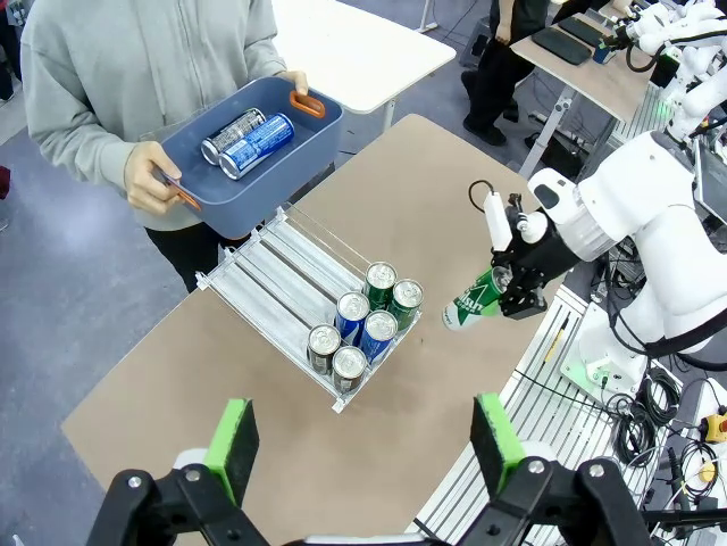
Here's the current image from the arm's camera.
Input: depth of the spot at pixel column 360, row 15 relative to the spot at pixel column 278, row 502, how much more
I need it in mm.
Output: 840 mm.
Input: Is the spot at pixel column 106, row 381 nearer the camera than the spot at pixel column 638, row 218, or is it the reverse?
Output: The spot at pixel column 638, row 218.
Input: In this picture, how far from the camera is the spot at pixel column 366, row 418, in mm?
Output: 699 mm.
